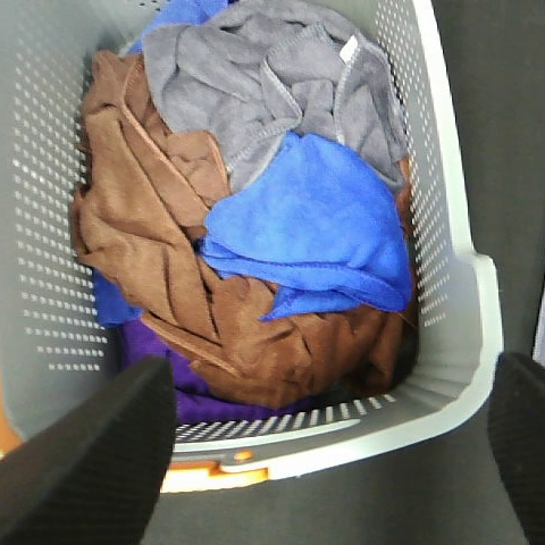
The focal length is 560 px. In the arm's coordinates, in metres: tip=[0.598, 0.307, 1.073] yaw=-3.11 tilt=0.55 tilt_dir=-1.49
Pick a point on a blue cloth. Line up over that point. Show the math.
Blue cloth: pixel (313, 229)
Spot straight below the gripper: (332, 367)
Offset right in the picture: about -0.014 m
Offset up in the picture: about 0.098 m
Picture right, in the arm's axes = (cos(yaw), sin(yaw)) = (cos(-3.11), sin(-3.11)) = (-1.000, -0.032)
Picture up, in the arm's axes = (-sin(yaw), cos(yaw)) = (0.032, -1.000)
Move = offset right * picture right + offset up * picture up = -0.014 * (-1.000, -0.032) + 0.098 * (0.032, -1.000) = (0.017, -0.098) m
Goal = tip + move = (0.598, 0.307) + (0.017, -0.098) = (0.615, 0.209) m
Length of the move = sqrt(0.017^2 + (-0.098)^2) = 0.099 m
Lined up to begin with (within 0.02 m)? 0.099 >= 0.02, so no
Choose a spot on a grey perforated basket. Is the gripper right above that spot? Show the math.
Grey perforated basket: pixel (43, 357)
Spot straight below the gripper: (332, 367)
Offset right in the picture: about -0.170 m
Offset up in the picture: about 0.006 m
Picture right, in the arm's axes = (cos(yaw), sin(yaw)) = (cos(-3.11), sin(-3.11)) = (-1.000, -0.032)
Picture up, in the arm's axes = (-sin(yaw), cos(yaw)) = (0.032, -1.000)
Move = offset right * picture right + offset up * picture up = -0.170 * (-1.000, -0.032) + 0.006 * (0.032, -1.000) = (0.170, -0.001) m
Goal = tip + move = (0.598, 0.307) + (0.170, -0.001) = (0.768, 0.306) m
Length of the move = sqrt(0.170^2 + (-0.001)^2) = 0.170 m
Lined up (within 0.02 m)? 0.170 >= 0.02, so no
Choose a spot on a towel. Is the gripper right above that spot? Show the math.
Towel: pixel (270, 68)
Spot straight below the gripper: (332, 367)
Offset right in the picture: about -0.051 m
Offset up in the picture: about 0.231 m
Picture right, in the arm's axes = (cos(yaw), sin(yaw)) = (cos(-3.11), sin(-3.11)) = (-1.000, -0.032)
Picture up, in the arm's axes = (-sin(yaw), cos(yaw)) = (0.032, -1.000)
Move = offset right * picture right + offset up * picture up = -0.051 * (-1.000, -0.032) + 0.231 * (0.032, -1.000) = (0.058, -0.229) m
Goal = tip + move = (0.598, 0.307) + (0.058, -0.229) = (0.656, 0.078) m
Length of the move = sqrt(0.058^2 + (-0.229)^2) = 0.236 m
Lined up (within 0.02 m)? 0.236 >= 0.02, so no
